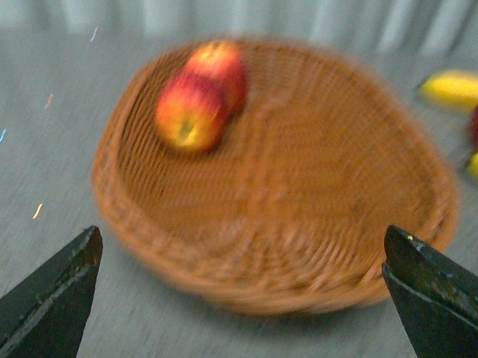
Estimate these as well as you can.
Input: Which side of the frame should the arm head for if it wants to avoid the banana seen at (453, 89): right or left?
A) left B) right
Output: A) left
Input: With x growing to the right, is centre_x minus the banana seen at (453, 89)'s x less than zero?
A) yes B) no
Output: A) yes
